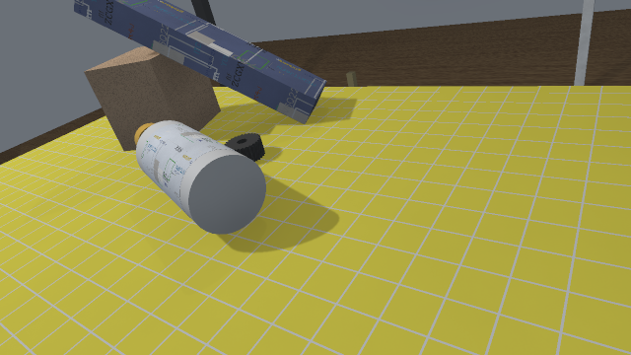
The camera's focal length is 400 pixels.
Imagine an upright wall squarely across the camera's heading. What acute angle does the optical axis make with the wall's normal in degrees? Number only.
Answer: 29
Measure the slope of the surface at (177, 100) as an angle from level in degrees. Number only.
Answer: 90
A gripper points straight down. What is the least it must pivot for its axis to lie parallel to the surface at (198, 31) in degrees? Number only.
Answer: 55
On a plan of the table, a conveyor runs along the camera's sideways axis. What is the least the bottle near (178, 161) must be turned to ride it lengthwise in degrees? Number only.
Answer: 52
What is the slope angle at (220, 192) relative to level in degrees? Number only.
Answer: 90
